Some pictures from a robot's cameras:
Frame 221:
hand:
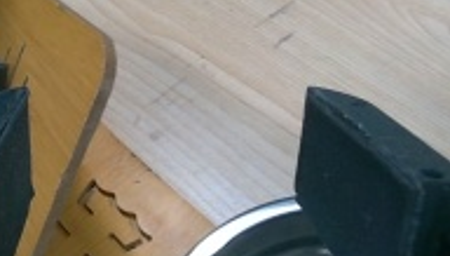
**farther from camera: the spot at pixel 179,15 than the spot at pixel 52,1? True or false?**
true

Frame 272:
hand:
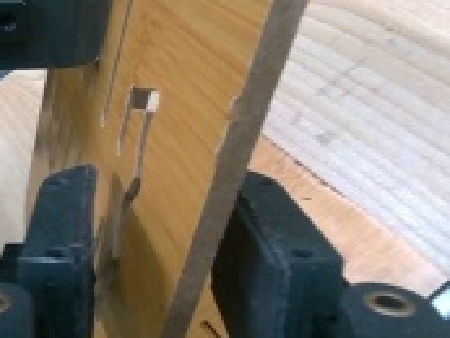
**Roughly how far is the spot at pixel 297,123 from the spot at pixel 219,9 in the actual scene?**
17.1 cm

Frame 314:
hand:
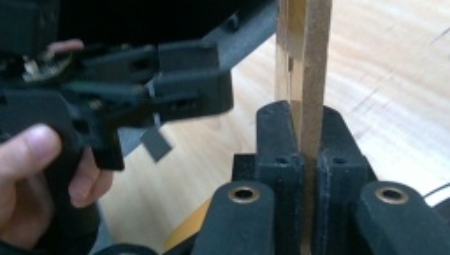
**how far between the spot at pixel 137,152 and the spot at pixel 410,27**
27.6 cm

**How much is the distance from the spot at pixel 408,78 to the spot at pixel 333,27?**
10.5 cm

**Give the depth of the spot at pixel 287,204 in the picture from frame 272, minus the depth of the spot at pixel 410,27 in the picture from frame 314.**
-21.2 cm

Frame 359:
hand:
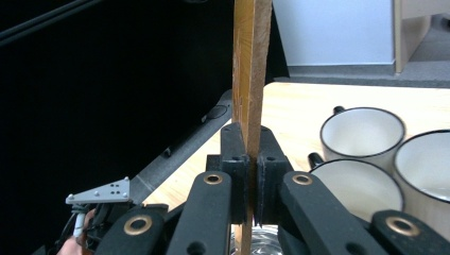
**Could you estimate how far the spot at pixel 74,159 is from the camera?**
109.9 cm

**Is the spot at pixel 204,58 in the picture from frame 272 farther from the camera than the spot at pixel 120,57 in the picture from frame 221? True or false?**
false

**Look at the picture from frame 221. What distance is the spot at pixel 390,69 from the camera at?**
29.8 cm

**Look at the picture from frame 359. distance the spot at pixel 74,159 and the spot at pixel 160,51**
70.6 cm

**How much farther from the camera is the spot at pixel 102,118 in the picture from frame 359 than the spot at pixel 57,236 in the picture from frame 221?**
90.0 cm

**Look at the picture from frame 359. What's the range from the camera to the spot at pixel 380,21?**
126.7 cm

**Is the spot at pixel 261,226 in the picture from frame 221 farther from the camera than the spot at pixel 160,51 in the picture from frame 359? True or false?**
false

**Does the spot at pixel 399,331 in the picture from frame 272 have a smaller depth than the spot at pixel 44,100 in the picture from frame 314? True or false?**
true

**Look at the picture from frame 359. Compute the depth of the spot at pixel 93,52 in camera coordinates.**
105.3 cm

